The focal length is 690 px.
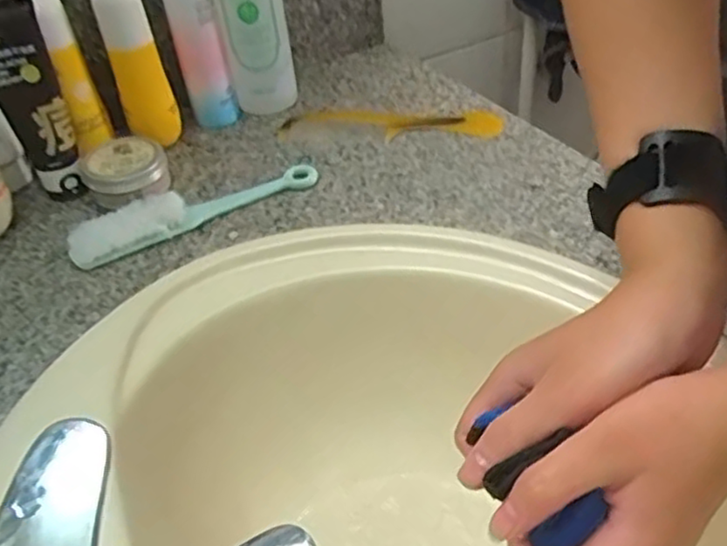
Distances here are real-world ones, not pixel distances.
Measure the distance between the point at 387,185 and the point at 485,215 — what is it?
90 millimetres

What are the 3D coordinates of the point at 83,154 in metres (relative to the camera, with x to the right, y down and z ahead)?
(-0.237, -0.100, 0.586)

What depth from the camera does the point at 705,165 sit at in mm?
305

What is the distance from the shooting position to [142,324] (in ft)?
1.510

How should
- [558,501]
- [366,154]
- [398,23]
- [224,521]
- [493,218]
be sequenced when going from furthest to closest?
[398,23] > [366,154] > [493,218] > [224,521] > [558,501]

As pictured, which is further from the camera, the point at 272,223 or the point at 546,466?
the point at 272,223

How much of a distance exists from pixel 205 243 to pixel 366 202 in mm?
133

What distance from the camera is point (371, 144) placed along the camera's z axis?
630mm

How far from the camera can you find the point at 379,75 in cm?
73.4

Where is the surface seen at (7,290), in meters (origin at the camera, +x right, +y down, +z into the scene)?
(-0.264, 0.013, 0.511)

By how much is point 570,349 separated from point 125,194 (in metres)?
0.399

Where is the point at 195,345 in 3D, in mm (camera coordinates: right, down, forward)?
(-112, 48, 458)

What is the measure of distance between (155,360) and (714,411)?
1.069 ft

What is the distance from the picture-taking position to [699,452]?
261 mm

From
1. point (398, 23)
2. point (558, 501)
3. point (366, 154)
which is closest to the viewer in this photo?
point (558, 501)

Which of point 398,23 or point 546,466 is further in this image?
point 398,23

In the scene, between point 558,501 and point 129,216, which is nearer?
point 558,501

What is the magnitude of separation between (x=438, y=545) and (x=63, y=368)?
10.93 inches

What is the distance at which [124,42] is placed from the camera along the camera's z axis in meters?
0.595

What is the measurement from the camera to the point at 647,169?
12.13 inches

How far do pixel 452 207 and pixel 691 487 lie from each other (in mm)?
328

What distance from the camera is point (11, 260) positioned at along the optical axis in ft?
1.757

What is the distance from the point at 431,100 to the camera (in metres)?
0.691
